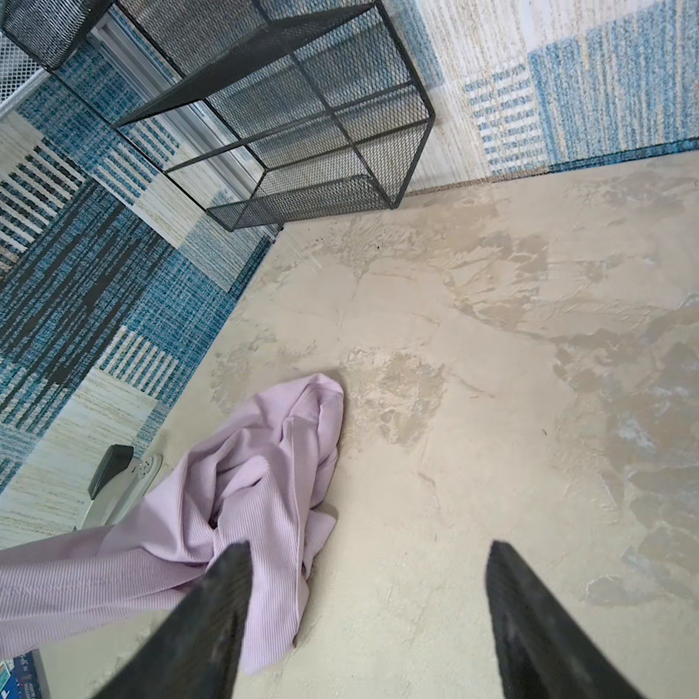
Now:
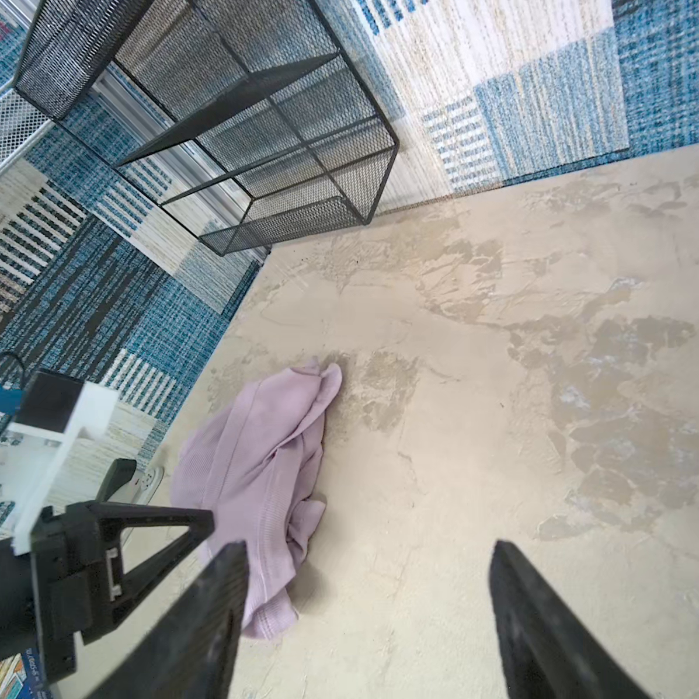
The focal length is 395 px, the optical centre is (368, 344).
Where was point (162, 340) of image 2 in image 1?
[164, 317]
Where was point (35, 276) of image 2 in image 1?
[29, 243]
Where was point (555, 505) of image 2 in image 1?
[609, 563]
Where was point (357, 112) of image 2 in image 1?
[389, 76]
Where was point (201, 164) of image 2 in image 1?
[211, 128]
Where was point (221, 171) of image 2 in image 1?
[233, 137]
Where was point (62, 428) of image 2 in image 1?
moved
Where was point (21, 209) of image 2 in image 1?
[14, 169]
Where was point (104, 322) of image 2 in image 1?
[103, 296]
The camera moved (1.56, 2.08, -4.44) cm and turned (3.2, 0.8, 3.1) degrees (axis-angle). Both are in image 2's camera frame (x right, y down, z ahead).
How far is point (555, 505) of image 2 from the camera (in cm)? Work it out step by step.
In image 1: (609, 563)
Lens distortion: small, but non-square pixels can throw off triangulation
Estimated depth ≈ 26.6 cm
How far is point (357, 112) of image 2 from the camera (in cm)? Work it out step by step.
In image 1: (389, 76)
Lens distortion: small, but non-square pixels can throw off triangulation
Estimated depth ≈ 47.6 cm
